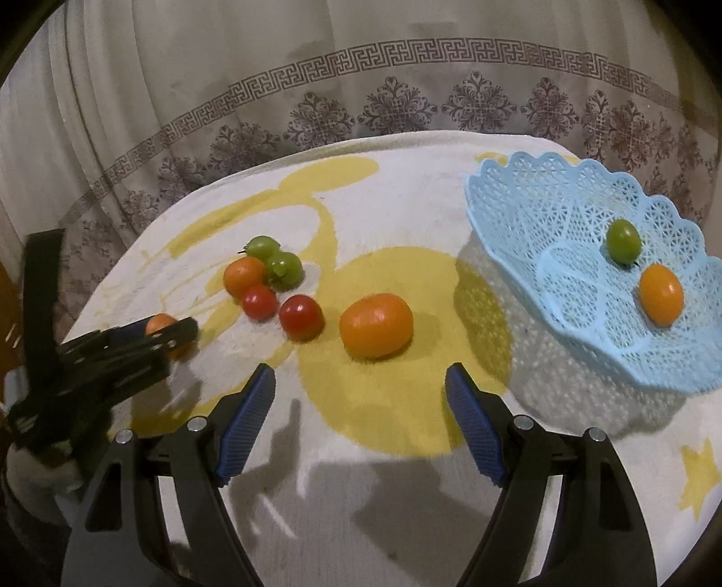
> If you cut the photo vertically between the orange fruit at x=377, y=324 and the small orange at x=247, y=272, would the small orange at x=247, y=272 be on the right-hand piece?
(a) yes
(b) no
(b) no
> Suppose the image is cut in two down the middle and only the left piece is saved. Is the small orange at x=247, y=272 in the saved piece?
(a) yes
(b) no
(a) yes
